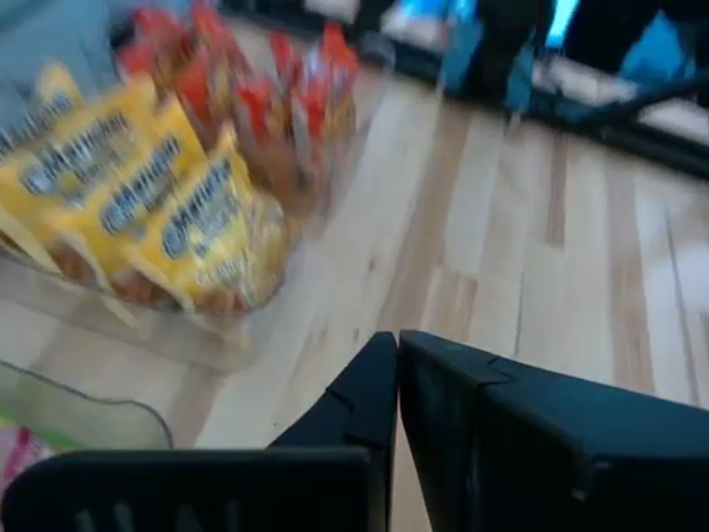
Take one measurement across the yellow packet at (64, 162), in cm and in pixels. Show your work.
True span ≈ 15.5 cm
Edges: (2, 231), (141, 79)
Span in pixels = √((141 − 2)² + (231 − 79)²) = 206 px
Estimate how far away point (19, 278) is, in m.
0.38
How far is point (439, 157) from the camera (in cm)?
57.7
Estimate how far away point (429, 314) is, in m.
0.44
